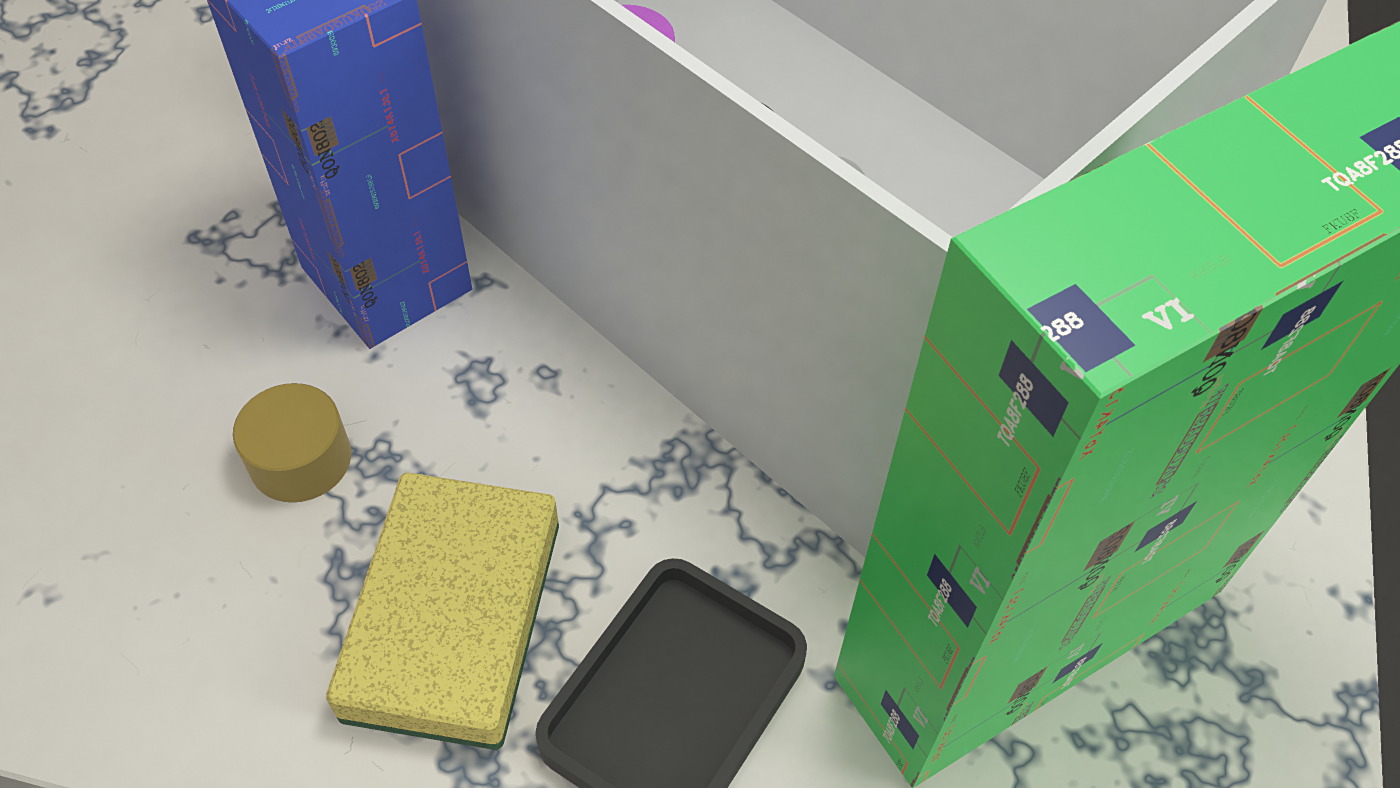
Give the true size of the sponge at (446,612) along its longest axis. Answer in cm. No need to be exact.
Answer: approximately 11 cm
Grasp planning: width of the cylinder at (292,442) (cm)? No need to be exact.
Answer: approximately 5 cm
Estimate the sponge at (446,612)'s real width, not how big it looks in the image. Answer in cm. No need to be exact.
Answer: approximately 8 cm
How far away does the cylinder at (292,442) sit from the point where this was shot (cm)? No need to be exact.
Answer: approximately 62 cm
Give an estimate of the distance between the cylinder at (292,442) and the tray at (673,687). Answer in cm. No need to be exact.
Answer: approximately 21 cm
